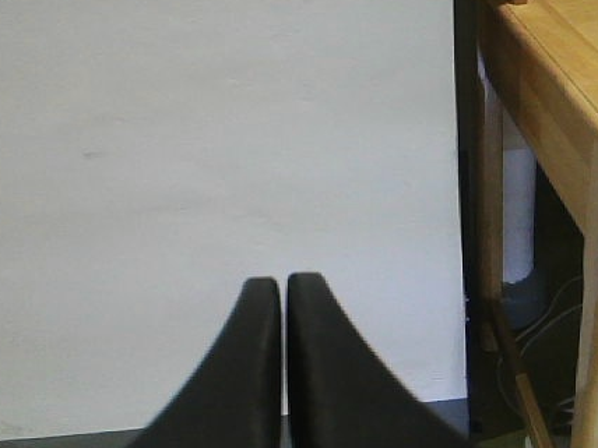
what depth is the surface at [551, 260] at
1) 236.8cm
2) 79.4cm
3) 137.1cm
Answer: 3
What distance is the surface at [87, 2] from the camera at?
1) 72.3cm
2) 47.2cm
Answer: 1
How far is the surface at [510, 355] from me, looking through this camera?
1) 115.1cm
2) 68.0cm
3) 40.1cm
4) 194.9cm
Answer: 1
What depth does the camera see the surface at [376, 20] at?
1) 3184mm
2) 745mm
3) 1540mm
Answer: 2
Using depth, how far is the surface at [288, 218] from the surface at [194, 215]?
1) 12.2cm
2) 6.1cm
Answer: 1
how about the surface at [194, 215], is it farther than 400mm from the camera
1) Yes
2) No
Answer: 1
